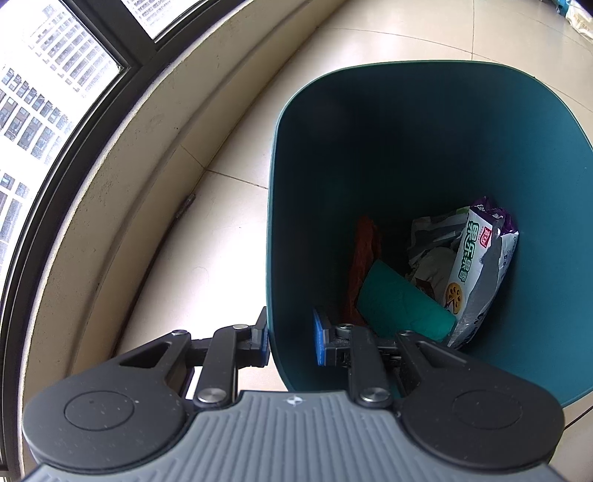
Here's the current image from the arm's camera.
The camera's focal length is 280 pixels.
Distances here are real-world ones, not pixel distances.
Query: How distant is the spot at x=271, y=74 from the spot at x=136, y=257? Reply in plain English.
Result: Just about 52.8 cm.
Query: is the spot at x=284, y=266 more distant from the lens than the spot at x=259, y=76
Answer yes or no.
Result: No
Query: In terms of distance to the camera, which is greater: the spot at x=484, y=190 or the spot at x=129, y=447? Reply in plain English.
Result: The spot at x=484, y=190 is further.
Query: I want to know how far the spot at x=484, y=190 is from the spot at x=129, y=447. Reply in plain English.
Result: I get 33.9 cm.
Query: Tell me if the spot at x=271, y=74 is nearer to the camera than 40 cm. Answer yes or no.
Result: No
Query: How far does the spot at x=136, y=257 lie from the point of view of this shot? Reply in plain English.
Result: 47.8 cm from the camera.
